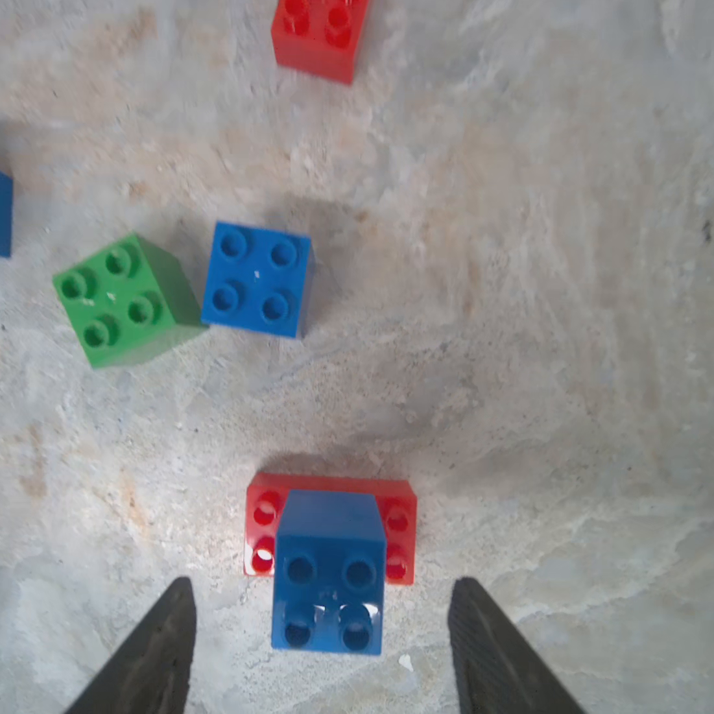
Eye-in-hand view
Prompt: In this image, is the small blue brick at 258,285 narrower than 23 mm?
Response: no

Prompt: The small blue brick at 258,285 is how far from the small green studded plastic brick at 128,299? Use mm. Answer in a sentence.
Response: The small blue brick at 258,285 lies at a distance from the small green studded plastic brick at 128,299 of about 43 mm.

